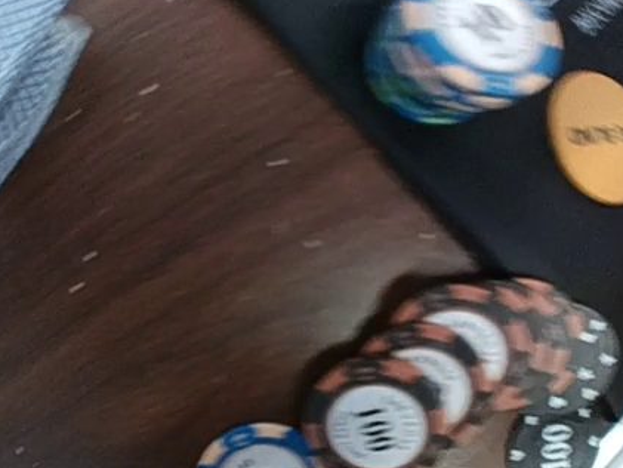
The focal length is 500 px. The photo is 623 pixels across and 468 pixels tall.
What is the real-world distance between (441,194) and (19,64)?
0.415 feet

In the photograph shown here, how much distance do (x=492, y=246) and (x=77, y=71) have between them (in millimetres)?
139

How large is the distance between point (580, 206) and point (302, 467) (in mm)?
122

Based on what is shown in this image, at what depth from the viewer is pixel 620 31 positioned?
164 mm

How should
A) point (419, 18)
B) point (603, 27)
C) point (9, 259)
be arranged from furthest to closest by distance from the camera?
1. point (603, 27)
2. point (9, 259)
3. point (419, 18)

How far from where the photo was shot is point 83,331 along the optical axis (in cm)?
13.3

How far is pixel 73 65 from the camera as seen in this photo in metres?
0.141

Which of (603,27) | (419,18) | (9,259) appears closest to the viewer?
(419,18)

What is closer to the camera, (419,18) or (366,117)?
(419,18)

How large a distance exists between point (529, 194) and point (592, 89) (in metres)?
0.052

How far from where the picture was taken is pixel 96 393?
0.432 ft

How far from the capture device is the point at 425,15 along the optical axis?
0.364 ft

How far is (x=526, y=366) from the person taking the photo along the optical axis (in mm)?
124

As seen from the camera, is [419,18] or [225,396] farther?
[225,396]

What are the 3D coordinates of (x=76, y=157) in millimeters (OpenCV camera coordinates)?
(-71, -24, 139)

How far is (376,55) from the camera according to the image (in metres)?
0.138

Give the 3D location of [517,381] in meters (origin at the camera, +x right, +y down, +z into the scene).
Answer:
(0.057, 0.040, 0.125)

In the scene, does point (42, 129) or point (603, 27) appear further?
point (603, 27)

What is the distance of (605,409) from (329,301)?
0.102 m

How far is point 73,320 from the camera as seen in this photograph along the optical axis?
133mm

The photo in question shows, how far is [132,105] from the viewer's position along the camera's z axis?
14.2cm

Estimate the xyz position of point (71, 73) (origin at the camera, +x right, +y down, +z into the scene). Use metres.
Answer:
(-0.076, -0.052, 0.141)
